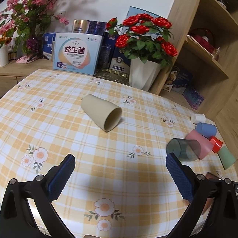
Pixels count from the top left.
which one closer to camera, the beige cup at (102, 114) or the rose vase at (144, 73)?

The beige cup

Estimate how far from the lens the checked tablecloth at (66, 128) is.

Approx. 27 cm

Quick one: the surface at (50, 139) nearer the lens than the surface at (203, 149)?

Yes

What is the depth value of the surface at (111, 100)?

Approx. 41 cm

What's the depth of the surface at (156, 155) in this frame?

Approx. 29 cm

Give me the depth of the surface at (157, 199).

Approx. 19 cm

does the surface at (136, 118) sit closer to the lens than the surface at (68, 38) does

Yes

